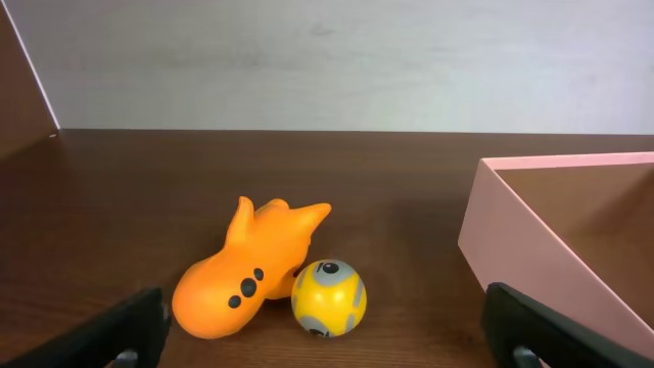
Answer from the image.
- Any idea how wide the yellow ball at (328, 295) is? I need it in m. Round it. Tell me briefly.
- Side to side, the width of the yellow ball at (328, 295) is about 0.06 meters.
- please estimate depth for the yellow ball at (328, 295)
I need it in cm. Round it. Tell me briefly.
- The distance between the lens and the yellow ball at (328, 295) is 23 centimeters.
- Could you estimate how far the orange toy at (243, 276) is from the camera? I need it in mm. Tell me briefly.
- The orange toy at (243, 276) lies at roughly 249 millimeters from the camera.
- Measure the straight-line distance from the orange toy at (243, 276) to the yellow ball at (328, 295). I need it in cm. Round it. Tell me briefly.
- The distance from the orange toy at (243, 276) to the yellow ball at (328, 295) is 7 centimeters.
